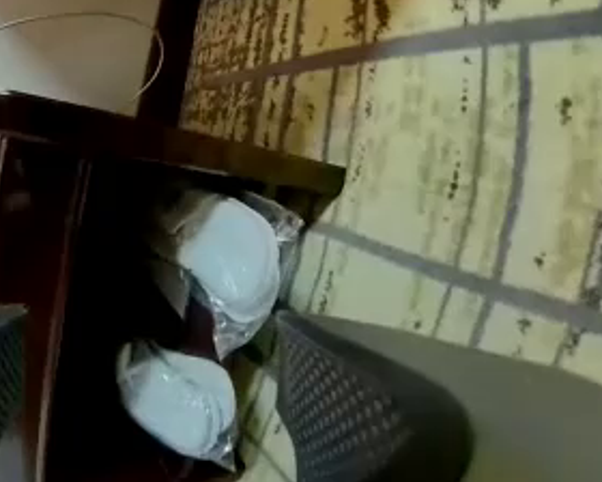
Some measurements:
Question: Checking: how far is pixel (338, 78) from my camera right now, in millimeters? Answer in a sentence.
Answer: The distance from the camera to pixel (338, 78) is 420 millimeters.

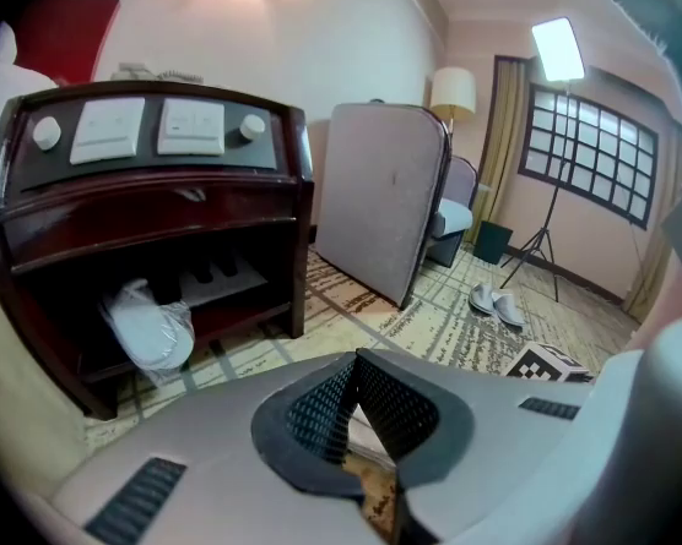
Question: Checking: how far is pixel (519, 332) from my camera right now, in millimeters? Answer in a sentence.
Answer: The distance from the camera to pixel (519, 332) is 541 millimeters.

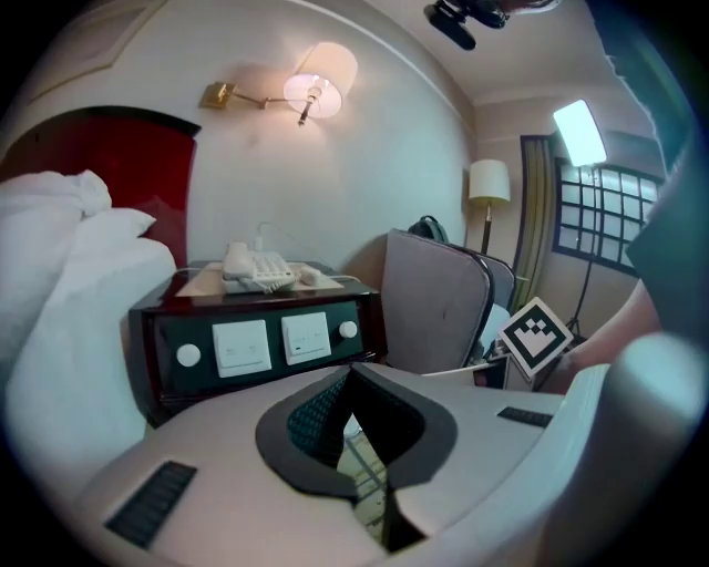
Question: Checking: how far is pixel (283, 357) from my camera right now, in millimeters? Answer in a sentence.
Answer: The distance from the camera to pixel (283, 357) is 272 millimeters.

